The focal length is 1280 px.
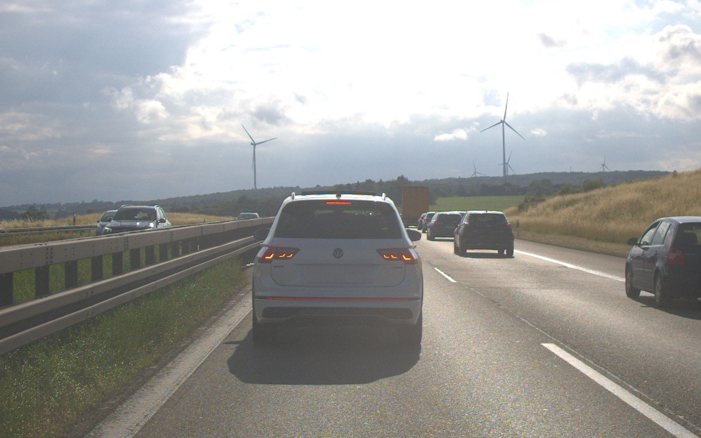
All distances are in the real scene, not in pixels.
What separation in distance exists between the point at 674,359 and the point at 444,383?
9.23ft

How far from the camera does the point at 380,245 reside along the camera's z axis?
12791mm

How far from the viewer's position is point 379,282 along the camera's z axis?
1274cm

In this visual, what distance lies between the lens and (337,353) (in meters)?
13.1

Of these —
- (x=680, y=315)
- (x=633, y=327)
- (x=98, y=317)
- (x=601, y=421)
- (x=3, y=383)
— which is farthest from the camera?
(x=680, y=315)

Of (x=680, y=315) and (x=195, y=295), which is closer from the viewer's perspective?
(x=195, y=295)

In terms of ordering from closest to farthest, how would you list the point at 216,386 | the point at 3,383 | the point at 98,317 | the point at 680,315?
the point at 3,383 < the point at 216,386 < the point at 98,317 < the point at 680,315

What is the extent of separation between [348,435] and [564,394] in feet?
8.88

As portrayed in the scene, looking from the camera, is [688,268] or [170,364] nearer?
[170,364]

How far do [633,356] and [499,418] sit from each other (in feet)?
14.5

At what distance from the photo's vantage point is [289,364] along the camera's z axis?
12.4 m

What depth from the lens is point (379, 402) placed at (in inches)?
392

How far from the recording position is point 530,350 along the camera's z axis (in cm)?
1372

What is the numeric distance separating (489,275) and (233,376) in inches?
687

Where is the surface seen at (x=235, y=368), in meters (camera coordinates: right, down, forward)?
(-1.08, 1.39, 12.03)

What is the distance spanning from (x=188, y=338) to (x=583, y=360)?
4578mm

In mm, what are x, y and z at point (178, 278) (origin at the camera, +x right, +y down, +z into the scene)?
(-2326, 802, 17289)

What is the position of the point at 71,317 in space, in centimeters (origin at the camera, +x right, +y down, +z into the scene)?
(-243, 85, 1112)

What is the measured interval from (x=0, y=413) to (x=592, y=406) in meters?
4.44

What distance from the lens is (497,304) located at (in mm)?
20500

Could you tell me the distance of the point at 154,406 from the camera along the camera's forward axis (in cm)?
974

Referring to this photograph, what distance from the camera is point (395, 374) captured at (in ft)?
40.7

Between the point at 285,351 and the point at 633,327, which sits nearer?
the point at 285,351
